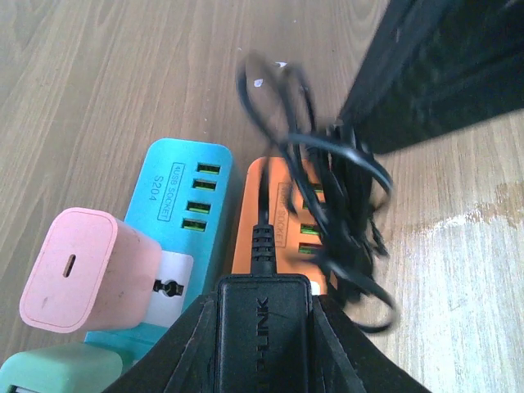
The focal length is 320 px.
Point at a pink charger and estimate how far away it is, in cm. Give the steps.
Position in the image: (92, 280)
Opposite edges: (76, 330), (109, 214)
Span in the image = sqrt((109 - 76)^2 + (330 - 214)^2) = 121 px
Actual span ≈ 4.0 cm
Distance from the camera = focal length * actual span / span in the image = 320 * 4.0 / 121 = 10.6 cm
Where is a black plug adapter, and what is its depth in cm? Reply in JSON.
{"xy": [264, 318], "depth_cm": 8.1}
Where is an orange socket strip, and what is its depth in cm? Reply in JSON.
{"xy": [290, 239], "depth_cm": 15.3}
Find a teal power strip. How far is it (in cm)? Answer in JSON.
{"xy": [184, 201], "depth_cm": 16.4}
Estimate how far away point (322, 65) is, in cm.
22.6
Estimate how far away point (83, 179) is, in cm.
20.7
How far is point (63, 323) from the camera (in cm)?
10.5
